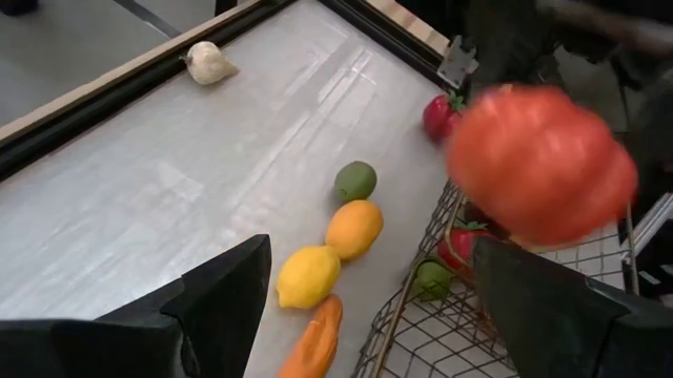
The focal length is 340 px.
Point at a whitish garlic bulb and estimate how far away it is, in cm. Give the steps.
Pixel: (210, 63)
Edges: (193, 79), (222, 52)
Span in the image = √((222 - 193)² + (79 - 52)²) = 40 px
True span ≈ 4.9 cm
Depth = focal length · true span / span in the image = 340 · 4.9 / 40 = 41.7 cm
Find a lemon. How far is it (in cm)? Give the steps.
Pixel: (308, 275)
Edges: (306, 309), (310, 246)
Span in the image = √((310 - 306)² + (309 - 246)²) = 63 px
True span ≈ 5.8 cm
Depth = focal length · true span / span in the image = 340 · 5.8 / 63 = 31.3 cm
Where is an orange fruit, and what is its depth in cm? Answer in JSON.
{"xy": [353, 228], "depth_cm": 35.6}
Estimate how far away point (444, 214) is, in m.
0.458
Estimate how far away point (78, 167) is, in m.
0.323
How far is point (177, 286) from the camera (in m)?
0.071
